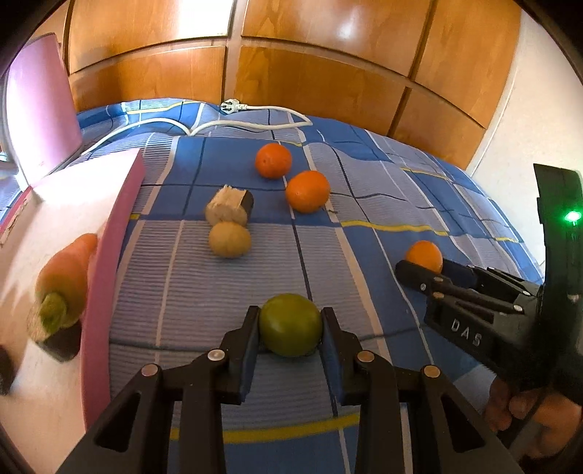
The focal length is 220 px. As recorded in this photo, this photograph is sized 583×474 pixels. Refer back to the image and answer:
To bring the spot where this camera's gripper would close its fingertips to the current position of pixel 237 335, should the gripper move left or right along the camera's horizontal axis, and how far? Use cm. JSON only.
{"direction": "left", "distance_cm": 2.2}

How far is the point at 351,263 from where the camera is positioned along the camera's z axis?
0.17 meters

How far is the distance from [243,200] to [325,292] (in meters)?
0.09

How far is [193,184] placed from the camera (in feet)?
0.65

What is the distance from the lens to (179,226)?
163 millimetres

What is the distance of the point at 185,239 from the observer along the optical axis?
0.15m

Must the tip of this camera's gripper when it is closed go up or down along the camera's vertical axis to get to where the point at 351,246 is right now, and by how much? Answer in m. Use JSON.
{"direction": "up", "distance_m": 0.041}

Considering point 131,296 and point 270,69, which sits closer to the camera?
point 131,296

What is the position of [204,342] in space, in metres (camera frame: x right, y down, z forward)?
(-0.046, 0.048, 0.110)

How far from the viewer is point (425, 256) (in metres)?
0.16

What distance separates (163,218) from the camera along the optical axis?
6.45 inches

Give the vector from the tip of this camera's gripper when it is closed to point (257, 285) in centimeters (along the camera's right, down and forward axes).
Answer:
(-2.0, -1.5, 1.1)

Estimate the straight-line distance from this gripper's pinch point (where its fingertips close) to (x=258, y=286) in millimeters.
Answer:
27

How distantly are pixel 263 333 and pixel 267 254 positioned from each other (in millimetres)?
69

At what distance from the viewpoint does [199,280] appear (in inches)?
5.33

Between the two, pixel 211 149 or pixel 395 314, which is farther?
pixel 211 149

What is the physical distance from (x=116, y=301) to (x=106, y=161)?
6.05 inches

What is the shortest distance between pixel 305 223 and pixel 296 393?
0.14 m

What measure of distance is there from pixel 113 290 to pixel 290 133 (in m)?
0.30

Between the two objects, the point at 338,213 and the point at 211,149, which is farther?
the point at 211,149

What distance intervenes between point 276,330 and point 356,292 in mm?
76

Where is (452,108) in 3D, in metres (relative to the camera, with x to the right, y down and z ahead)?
(0.440, -0.393, 0.384)

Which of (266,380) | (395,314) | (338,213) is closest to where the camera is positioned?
(266,380)

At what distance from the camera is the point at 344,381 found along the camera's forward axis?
67 mm

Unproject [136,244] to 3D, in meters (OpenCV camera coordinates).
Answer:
(-0.116, -0.007, 0.141)

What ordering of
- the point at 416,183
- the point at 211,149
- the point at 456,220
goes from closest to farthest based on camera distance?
the point at 211,149, the point at 456,220, the point at 416,183

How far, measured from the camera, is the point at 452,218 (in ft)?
0.86
